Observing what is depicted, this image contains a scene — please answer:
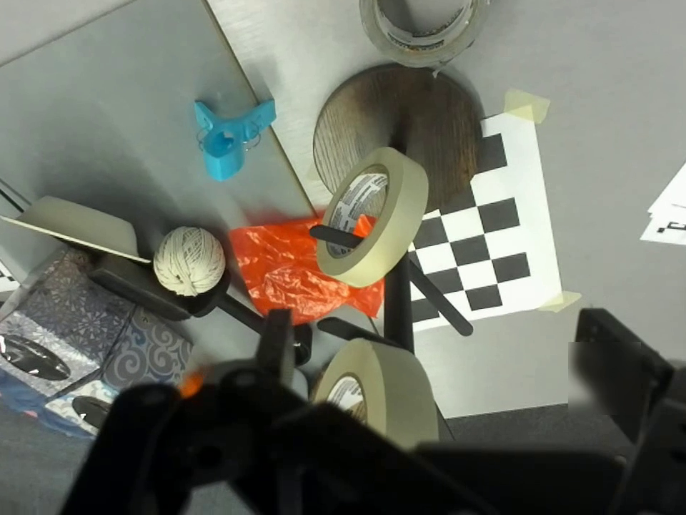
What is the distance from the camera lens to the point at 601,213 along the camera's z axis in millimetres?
585

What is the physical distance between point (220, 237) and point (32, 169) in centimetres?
22.8

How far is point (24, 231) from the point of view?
667 mm

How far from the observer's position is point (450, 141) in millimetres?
529

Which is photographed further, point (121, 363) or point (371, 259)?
point (121, 363)

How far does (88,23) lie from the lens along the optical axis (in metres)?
0.492

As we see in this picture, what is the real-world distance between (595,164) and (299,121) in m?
0.309

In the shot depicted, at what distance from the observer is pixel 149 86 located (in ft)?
1.728

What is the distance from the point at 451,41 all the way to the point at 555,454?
40.3 cm

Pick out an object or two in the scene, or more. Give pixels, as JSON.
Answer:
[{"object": "tape", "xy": [404, 390]}]

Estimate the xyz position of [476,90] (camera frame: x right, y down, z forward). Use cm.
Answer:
(12.8, -16.0, 50.7)

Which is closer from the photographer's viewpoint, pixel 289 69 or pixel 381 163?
pixel 381 163

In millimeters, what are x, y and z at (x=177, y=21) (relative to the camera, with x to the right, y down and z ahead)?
(-153, -219, 483)

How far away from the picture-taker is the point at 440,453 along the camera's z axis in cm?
9.6

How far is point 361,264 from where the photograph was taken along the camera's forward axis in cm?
38.4

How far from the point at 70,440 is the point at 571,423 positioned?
2276mm

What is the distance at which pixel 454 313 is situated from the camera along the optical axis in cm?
41.9

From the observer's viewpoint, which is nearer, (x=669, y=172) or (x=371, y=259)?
(x=371, y=259)
